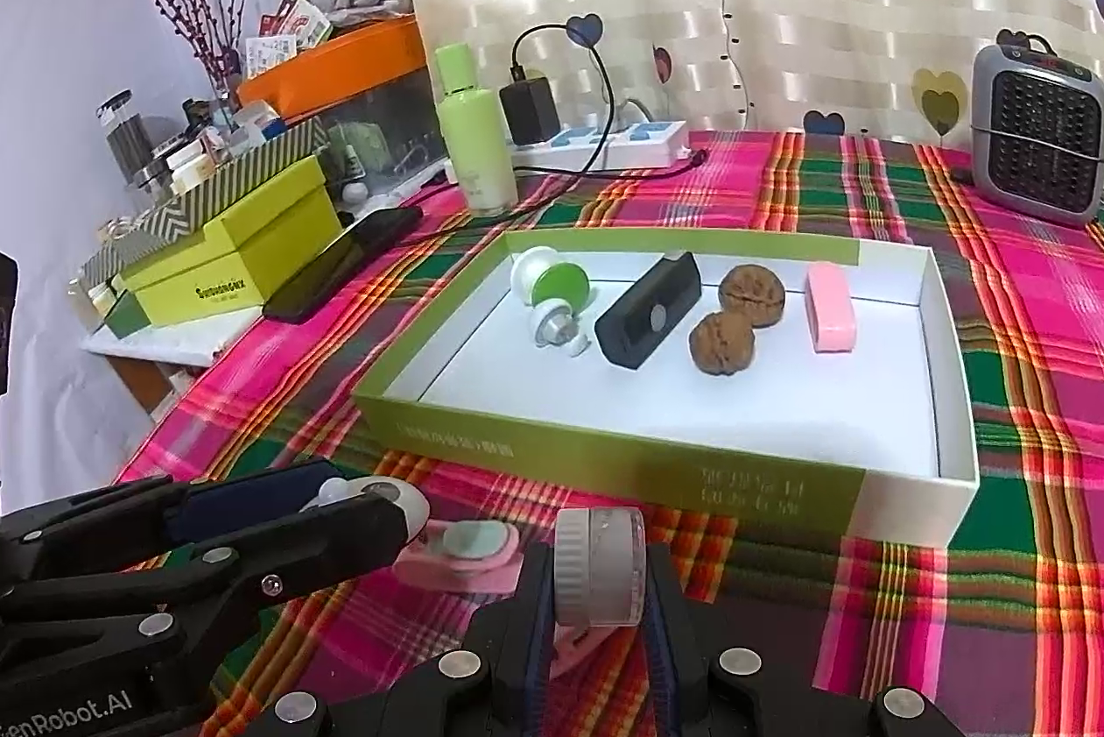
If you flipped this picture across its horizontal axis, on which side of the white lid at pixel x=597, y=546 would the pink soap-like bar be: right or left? right
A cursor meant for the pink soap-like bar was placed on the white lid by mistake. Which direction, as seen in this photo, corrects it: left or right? right
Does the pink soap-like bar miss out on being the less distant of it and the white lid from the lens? yes
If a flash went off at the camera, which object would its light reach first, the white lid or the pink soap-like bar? the white lid
